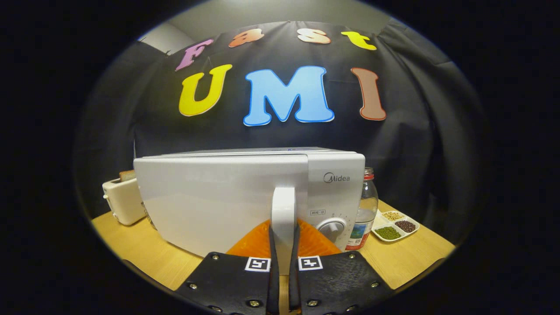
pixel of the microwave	(227, 201)
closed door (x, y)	(210, 205)
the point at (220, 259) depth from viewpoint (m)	0.064
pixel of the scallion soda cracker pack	scallion soda cracker pack not found
